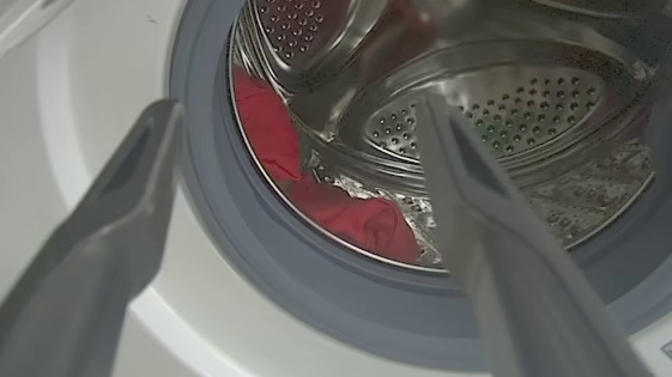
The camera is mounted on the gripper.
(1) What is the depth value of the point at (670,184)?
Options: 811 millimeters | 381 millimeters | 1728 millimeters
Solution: 381 millimeters
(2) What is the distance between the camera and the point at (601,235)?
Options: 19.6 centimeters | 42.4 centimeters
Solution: 42.4 centimeters
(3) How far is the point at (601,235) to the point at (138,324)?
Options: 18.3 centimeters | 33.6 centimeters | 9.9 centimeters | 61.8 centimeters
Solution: 33.6 centimeters
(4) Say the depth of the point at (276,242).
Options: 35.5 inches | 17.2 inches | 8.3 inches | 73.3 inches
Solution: 17.2 inches
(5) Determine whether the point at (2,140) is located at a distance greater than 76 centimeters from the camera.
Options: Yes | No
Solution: No
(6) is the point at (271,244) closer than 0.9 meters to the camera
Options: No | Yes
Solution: Yes
